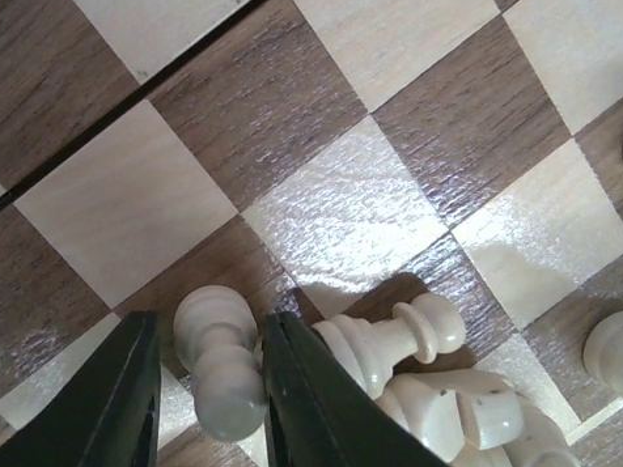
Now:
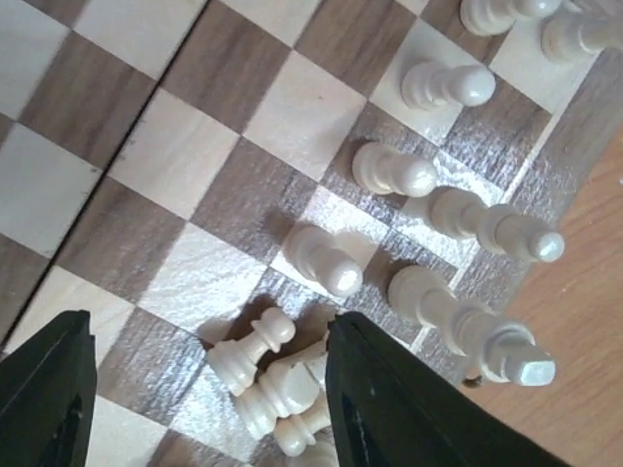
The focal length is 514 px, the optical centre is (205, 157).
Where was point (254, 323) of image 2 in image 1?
[404, 307]
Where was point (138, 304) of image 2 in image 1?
[242, 211]
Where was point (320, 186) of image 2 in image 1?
[571, 141]
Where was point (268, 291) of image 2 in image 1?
[432, 267]
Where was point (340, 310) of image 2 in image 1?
[514, 335]
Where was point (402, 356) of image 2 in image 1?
on the gripper
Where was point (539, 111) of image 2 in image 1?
out of view
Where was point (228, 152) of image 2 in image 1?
[472, 30]
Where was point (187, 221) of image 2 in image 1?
[368, 113]
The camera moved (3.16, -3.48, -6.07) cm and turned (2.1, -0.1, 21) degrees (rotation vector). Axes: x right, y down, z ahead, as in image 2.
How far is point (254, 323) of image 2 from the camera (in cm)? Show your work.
Match in image 1: (404, 307)
Lens distortion: small
Corrected for the turn = (404, 307) rotated by (-2.1, 0.1, -21) degrees = (451, 245)
Shift in x = 451 - 254 = 197 px
Pixels from centre = 451 - 205 = 246 px
Depth = (focal length * move right - pixels from centre * move ahead) / shift = (514 * 3.16 - 246 * (-6.07)) / 197 = (1624.24 - (-1493.22)) / 197 = 3117.46 / 197 = 15.8 cm
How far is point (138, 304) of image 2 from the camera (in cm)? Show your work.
Match in image 1: (242, 211)
Lens distortion: small
Corrected for the turn = (242, 211) rotated by (-2.1, 0.1, -21) degrees = (263, 213)
Shift in x = 263 - 138 = 125 px
Pixels from centre = 263 - 205 = 58 px
Depth = (focal length * move right - pixels from centre * move ahead) / shift = (514 * 3.16 - 58 * (-6.07)) / 125 = (1624.24 - (-352.06)) / 125 = 1976.3 / 125 = 15.8 cm
